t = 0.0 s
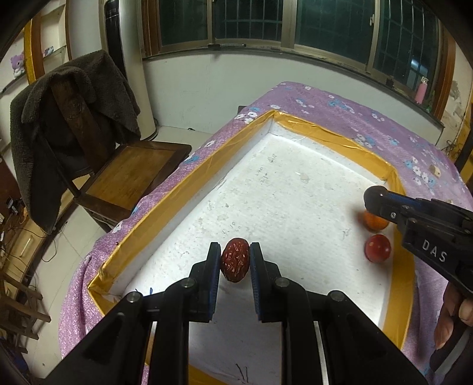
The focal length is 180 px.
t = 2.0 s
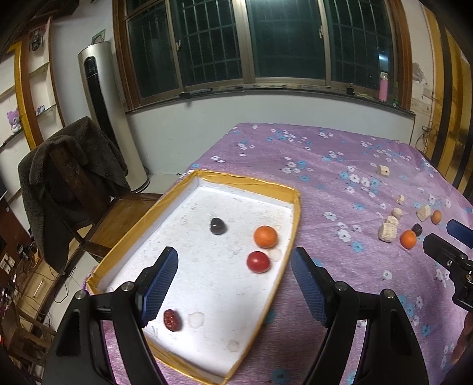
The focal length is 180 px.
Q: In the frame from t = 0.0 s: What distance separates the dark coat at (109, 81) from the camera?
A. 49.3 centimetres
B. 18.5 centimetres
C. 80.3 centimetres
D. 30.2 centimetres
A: A
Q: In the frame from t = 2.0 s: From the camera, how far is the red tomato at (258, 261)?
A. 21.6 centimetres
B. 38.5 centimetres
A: A
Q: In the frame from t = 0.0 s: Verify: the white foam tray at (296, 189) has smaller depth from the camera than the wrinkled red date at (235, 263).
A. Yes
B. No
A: B
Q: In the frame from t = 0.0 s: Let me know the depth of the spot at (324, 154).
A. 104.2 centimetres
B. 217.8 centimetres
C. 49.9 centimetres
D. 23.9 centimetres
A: D
